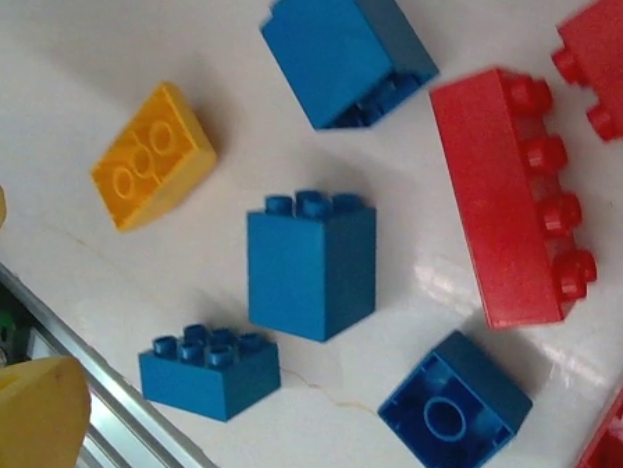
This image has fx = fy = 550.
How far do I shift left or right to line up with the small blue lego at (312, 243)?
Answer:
I'd say 1.4 centimetres left.
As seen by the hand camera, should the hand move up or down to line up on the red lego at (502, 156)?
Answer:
Move up in the image.
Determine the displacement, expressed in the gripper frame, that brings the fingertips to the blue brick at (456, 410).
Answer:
Move the gripper 3.0 centimetres right, 6.0 centimetres down and 4.8 centimetres forward.
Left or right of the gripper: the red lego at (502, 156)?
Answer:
Looks like right.
